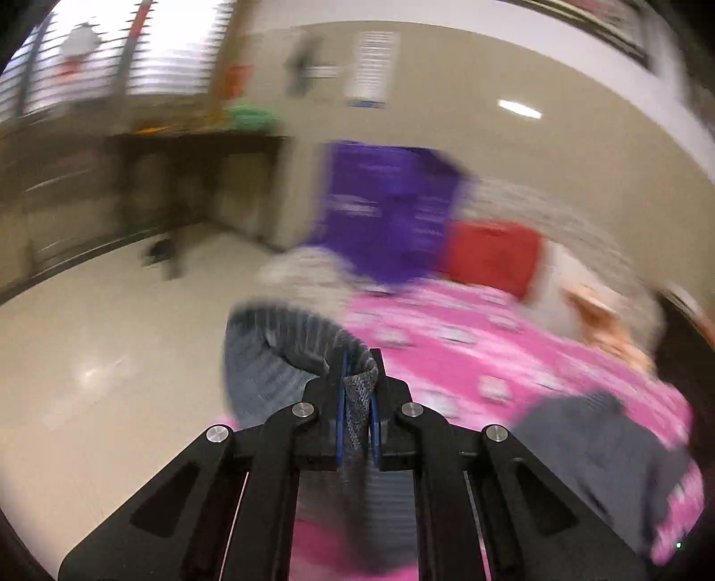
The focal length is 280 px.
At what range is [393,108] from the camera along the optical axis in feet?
3.989

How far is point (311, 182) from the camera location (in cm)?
159.8

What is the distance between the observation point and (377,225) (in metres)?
0.593

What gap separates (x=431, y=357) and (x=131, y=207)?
206.6 centimetres

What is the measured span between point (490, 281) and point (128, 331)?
1494 mm

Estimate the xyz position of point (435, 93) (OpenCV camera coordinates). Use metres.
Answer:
(0.412, -1.002, 1.083)

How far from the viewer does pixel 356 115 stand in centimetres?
132.3

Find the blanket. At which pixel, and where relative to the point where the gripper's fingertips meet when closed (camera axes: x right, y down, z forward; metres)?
[469, 352], offset (0.183, 0.061, 0.271)

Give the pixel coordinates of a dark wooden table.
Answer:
(178,178)

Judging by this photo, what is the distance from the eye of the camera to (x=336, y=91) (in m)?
1.317

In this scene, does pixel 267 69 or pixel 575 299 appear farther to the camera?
pixel 267 69

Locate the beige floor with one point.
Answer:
(90,357)

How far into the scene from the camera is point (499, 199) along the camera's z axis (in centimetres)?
93.7

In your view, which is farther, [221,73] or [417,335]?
[221,73]

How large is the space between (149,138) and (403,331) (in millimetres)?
1633

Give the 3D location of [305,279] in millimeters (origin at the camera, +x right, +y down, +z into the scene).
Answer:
(-113, -30, 632)

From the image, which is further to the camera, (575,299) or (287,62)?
(287,62)

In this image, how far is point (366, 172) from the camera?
22.05 inches

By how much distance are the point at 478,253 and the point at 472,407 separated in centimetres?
64.4

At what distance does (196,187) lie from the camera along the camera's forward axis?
1.836 metres
